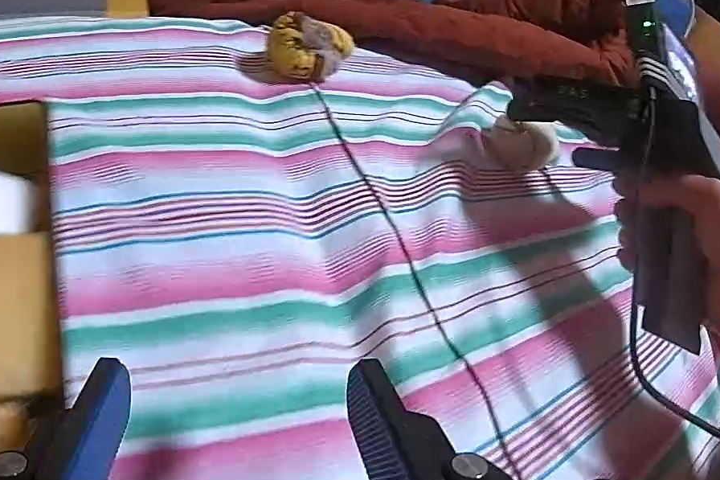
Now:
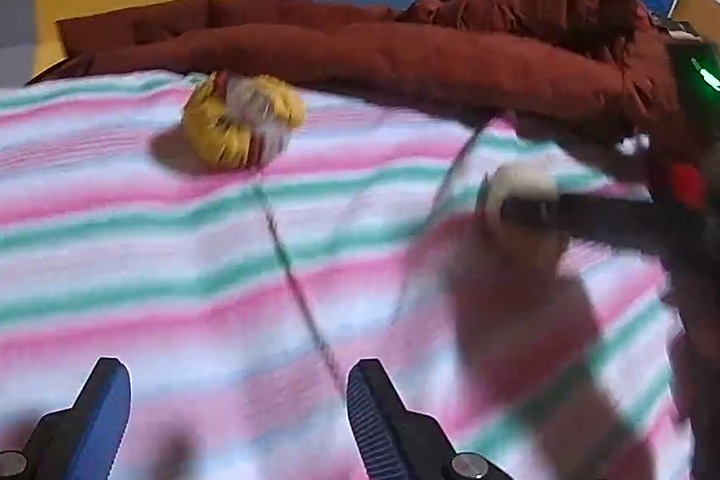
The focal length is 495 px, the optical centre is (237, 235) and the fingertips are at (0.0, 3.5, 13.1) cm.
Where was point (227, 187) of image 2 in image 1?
[295, 91]
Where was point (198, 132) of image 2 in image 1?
[278, 48]
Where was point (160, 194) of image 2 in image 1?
[246, 90]
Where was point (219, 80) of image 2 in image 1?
[296, 15]
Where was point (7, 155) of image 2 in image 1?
[126, 57]
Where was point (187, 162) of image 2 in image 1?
[264, 75]
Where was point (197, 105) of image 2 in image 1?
[279, 29]
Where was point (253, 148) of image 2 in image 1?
[316, 65]
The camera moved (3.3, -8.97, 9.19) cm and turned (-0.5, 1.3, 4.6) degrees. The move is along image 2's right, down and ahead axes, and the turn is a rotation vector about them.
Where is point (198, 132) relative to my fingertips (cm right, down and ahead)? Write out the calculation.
Same point in image 1: (278, 48)
Lens distortion: too large to triangulate
Estimated depth ≈ 26.3 cm
Right of the camera = (x - centre x) × depth / focal length = (198 - 237) × 26.3 / 495 = -2.1 cm
Down from the camera = (y - centre y) × depth / focal length = (132 - 235) × 26.3 / 495 = -5.5 cm
From the fingertips = (right, down, depth) - fingertips = (-2.1, -5.5, 26.3) - (0.0, 3.5, 13.1) = (-2.1, -9.0, 13.2) cm
Between the fingers? no
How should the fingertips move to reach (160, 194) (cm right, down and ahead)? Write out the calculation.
Same point in image 1: (246, 90)
Lens distortion: small
With the camera's turn undone = (246, 90) rotated by (0.5, -1.3, -4.6) degrees = (223, 85)
Shift in y = 85 - 194 = -109 px
Pixels from centre = 85 - 235 = -150 px
Depth = (focal length × move down - pixels from centre × move ahead) / shift = (495 × (-8.97) - (-150) × 9.19) / (-109) = (-4440.15 - (-1378.5)) / (-109) = -3061.65 / (-109) = 28.1 cm
Right of the camera = (x - centre x) × depth / focal length = (160 - 237) × 28.1 / 495 = -4.4 cm
Down from the camera = (y - centre y) × depth / focal length = (194 - 235) × 28.1 / 495 = -2.3 cm
From the fingertips = (right, down, depth) - fingertips = (-4.4, -2.3, 28.1) - (0.0, 3.5, 13.1) = (-4.4, -5.8, 15.0) cm
Between the fingers? no
